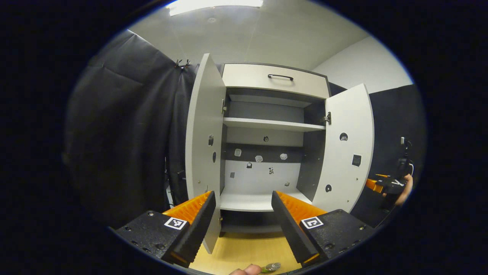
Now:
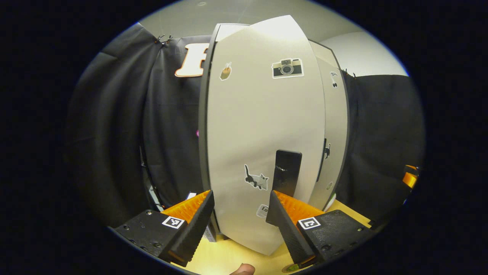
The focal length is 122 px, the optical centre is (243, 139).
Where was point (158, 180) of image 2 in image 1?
[176, 185]
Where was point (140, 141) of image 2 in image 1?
[165, 153]
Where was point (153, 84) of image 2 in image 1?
[178, 108]
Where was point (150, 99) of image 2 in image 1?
[175, 121]
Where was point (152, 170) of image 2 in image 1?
[172, 176]
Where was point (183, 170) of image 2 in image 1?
hidden
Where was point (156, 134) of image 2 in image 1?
[180, 149]
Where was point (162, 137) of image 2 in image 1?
[184, 152]
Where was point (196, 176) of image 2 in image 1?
hidden
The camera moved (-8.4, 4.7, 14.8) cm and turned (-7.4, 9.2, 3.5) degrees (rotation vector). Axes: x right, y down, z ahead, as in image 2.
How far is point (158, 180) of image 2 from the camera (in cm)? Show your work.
Same point in image 1: (176, 185)
Lens distortion: too large to triangulate
Depth by eye ≈ 55.2 cm
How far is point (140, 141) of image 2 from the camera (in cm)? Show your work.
Same point in image 1: (165, 153)
Lens distortion: too large to triangulate
Depth by eye ≈ 47.6 cm
